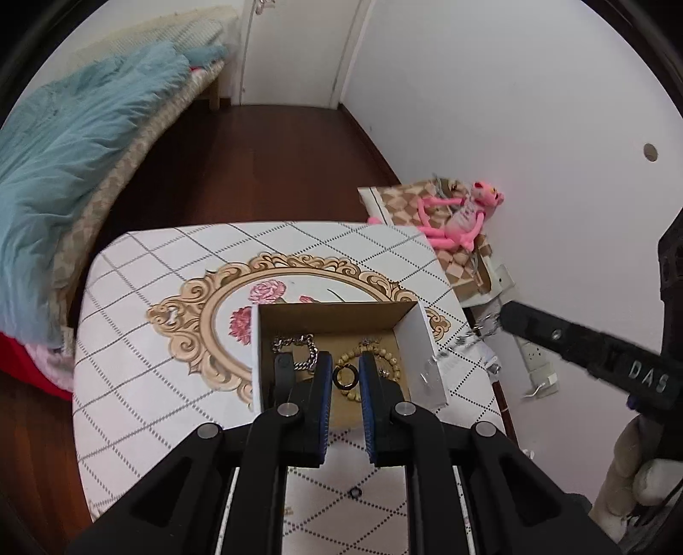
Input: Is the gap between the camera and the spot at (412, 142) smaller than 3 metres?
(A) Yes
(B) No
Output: A
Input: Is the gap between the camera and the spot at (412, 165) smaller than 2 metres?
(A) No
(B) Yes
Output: B
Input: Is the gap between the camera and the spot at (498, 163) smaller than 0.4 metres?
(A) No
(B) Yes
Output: A
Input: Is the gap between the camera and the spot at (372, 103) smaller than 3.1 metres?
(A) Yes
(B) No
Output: A
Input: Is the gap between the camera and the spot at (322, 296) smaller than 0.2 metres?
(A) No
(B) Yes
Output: A
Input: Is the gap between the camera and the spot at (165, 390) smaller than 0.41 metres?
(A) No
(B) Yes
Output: B
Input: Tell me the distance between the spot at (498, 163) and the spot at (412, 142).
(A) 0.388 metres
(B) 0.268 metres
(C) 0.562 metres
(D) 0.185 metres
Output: C
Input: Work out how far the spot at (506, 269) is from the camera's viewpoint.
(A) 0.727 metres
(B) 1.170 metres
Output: A
